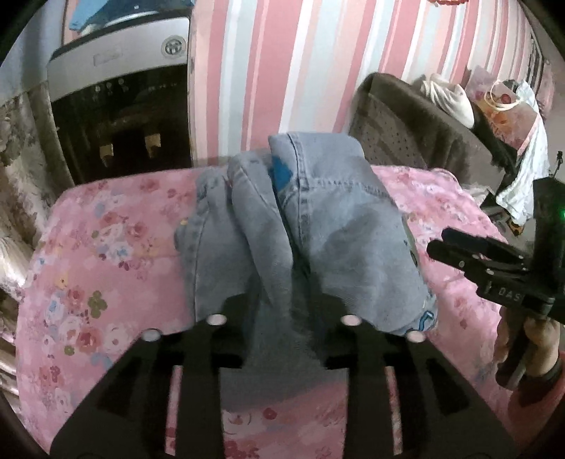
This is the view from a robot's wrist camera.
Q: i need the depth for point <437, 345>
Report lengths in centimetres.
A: 18.3 cm
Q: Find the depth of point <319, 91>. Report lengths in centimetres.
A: 72.3 cm
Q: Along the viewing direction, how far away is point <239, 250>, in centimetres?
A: 18.4 cm
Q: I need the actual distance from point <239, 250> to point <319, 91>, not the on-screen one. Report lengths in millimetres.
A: 788 mm
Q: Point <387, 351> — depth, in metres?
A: 0.059 m
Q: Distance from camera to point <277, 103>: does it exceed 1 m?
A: No
